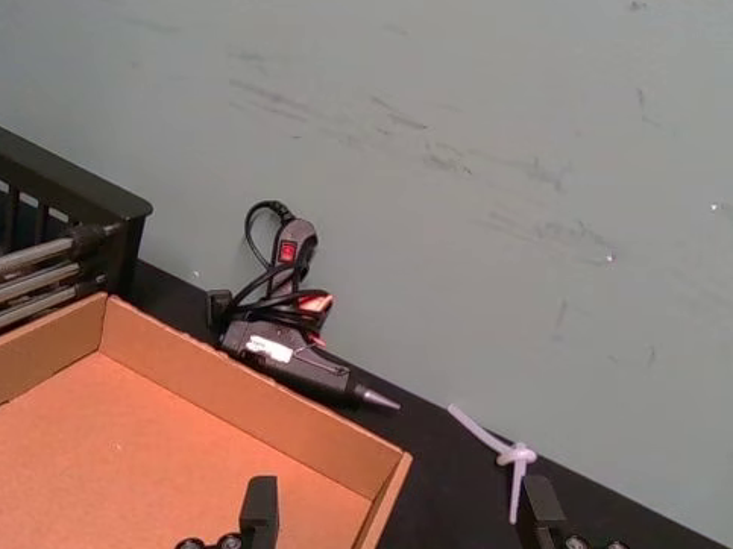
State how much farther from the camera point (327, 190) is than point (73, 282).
3.1 inches.
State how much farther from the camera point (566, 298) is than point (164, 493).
3.7 inches.
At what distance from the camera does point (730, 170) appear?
12.9 inches.
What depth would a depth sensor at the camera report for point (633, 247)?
14.0 inches.
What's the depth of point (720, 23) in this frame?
12.3 inches.
